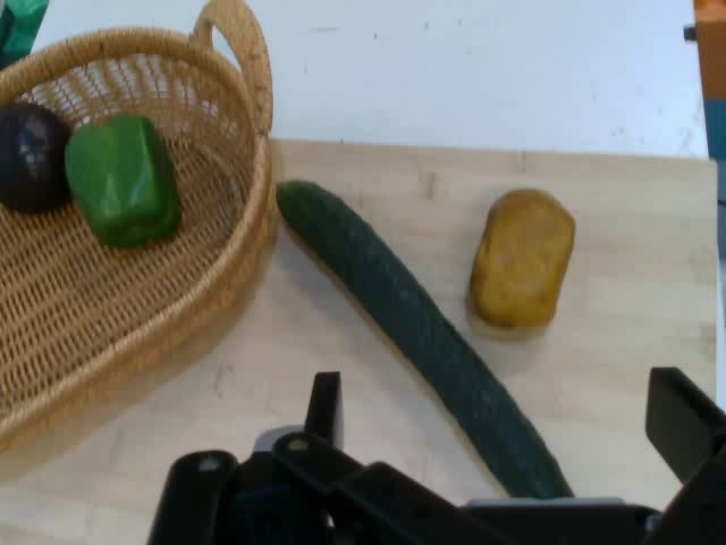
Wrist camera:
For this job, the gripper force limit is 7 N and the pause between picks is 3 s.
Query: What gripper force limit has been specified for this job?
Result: The specified gripper force limit is 7 N.
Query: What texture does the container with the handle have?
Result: A woven, wicker-like texture
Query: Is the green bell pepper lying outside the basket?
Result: No, it is inside.
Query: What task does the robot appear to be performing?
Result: The gripper appears to be sorting or moving produce between the board and a container.
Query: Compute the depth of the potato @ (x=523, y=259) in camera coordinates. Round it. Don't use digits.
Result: forty-one centimetres
